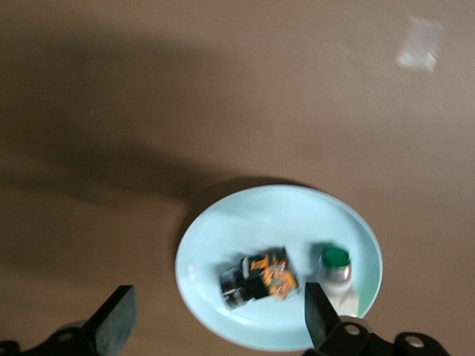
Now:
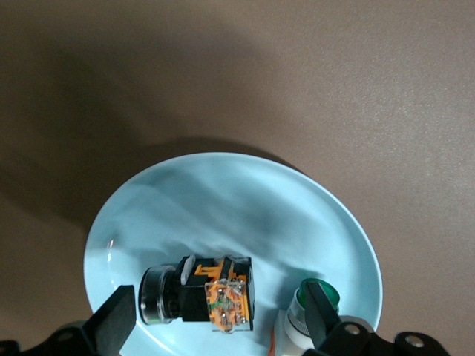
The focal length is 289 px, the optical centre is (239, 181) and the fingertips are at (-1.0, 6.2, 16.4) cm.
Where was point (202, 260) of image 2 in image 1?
[253, 258]
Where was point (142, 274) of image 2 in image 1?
[217, 278]
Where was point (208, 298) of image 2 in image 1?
[264, 282]
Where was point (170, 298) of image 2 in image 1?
[241, 289]
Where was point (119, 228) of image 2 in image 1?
[192, 254]
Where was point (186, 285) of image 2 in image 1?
[249, 277]
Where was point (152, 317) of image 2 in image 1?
[234, 304]
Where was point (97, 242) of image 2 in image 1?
[181, 268]
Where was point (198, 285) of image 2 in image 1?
[256, 276]
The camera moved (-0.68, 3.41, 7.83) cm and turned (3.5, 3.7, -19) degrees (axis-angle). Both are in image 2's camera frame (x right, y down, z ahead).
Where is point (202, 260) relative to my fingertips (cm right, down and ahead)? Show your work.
Match in image 1: (253, 258)
Lens distortion: small, but the shift is too small to rely on once the turn is undone
Estimated depth ~ 18.4 cm
Right of the camera = (x - centre x) * depth / focal length = (202 - 239) * 18.4 / 289 = -2.4 cm
Down from the camera = (y - centre y) * depth / focal length = (260 - 181) * 18.4 / 289 = 5.0 cm
From the fingertips = (right, down, depth) - fingertips = (-2.4, 5.0, 18.4) - (-1.0, 6.2, 16.4) = (-1.4, -1.2, 2.0) cm
Between the fingers? no
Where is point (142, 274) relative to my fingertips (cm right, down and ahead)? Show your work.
Match in image 1: (217, 278)
Lens distortion: small
Corrected for the turn = (217, 278) rotated by (-3.5, -3.7, 19) degrees = (163, 283)
Shift in x = 163 - 142 = 21 px
Pixels from centre = 163 - 239 = -76 px
Depth = (focal length * move right - pixels from centre * move ahead) / shift = (289 * (-0.68) - (-76) * 7.83) / 21 = (-196.52 - (-595.08)) / 21 = 398.56 / 21 = 19.0 cm
Right of the camera = (x - centre x) * depth / focal length = (142 - 239) * 19.0 / 289 = -6.4 cm
Down from the camera = (y - centre y) * depth / focal length = (274 - 181) * 19.0 / 289 = 6.1 cm
From the fingertips = (right, down, depth) - fingertips = (-6.4, 6.1, 19.0) - (-1.0, 6.2, 16.4) = (-5.4, -0.1, 2.6) cm
Between the fingers? no
